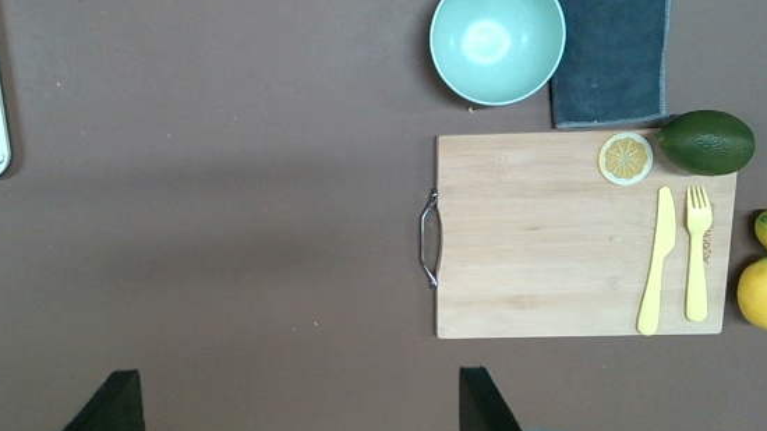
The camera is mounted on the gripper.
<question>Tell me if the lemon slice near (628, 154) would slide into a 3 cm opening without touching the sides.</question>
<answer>No</answer>
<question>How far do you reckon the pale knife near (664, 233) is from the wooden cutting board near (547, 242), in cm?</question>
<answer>About 13.0 cm apart.</answer>
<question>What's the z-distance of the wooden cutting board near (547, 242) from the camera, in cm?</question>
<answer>Depth: 60.7 cm.</answer>
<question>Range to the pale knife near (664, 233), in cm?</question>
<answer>The depth is 60.0 cm.</answer>
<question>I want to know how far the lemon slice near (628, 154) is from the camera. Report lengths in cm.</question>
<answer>Estimated at 58.5 cm.</answer>
